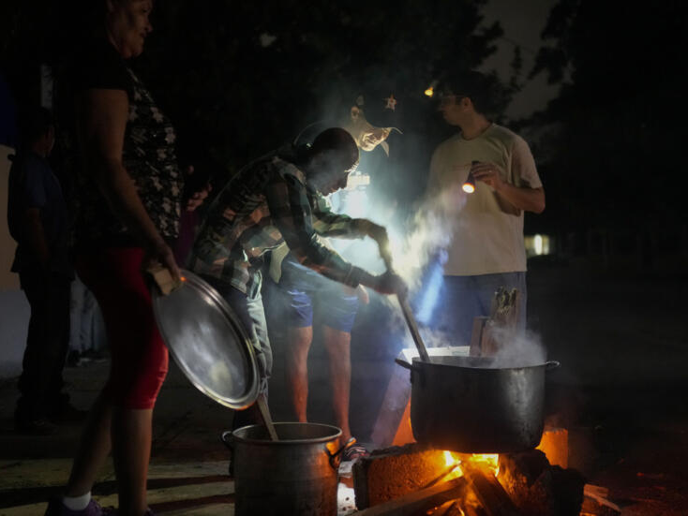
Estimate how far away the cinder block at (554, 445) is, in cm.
411.7
